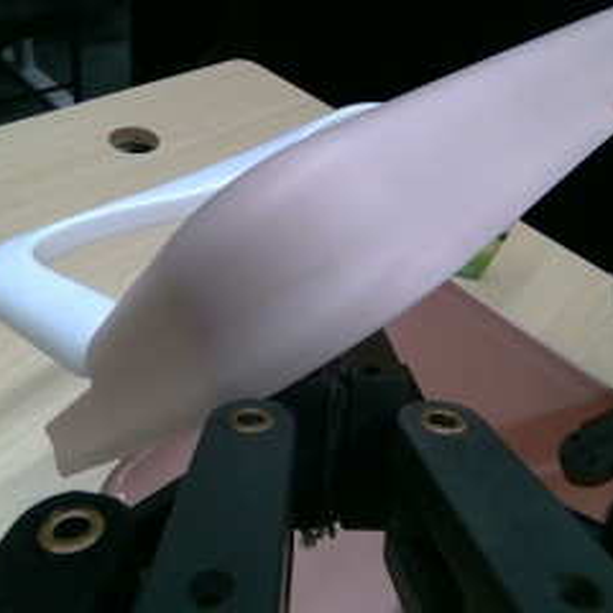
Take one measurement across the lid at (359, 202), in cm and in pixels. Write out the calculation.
Actual span ≈ 2.7 cm
Edges: (318, 137), (421, 298)
Span in the image = √((421 - 318)² + (298 - 137)²) = 191 px
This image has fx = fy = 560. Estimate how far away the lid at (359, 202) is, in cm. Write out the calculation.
Distance from the camera = focal length × actual span / span in the image = 560 × 2.7 / 191 = 7.9 cm
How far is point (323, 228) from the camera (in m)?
0.076
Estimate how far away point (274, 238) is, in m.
0.076
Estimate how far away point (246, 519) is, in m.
0.056
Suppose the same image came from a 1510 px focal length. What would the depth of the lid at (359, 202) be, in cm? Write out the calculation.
Distance from the camera = focal length × actual span / span in the image = 1510 × 2.7 / 191 = 21.3 cm
